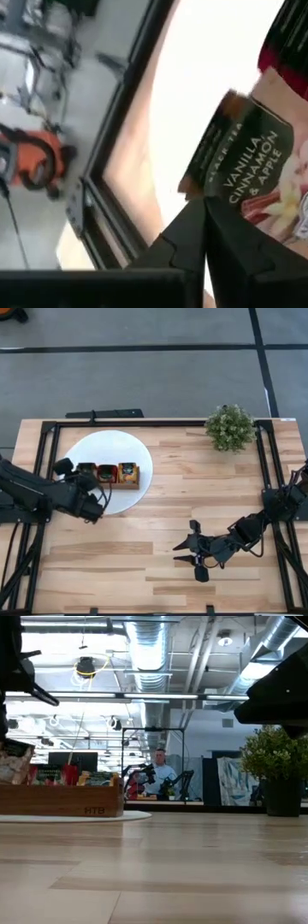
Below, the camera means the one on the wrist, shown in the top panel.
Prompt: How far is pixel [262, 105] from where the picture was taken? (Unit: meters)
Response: The depth is 0.131 meters.

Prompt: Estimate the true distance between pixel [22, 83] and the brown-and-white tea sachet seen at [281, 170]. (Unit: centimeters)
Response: About 356.5 centimeters apart.

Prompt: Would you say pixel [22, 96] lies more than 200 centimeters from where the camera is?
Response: Yes.

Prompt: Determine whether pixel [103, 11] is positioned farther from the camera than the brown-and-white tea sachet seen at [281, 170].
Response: Yes.

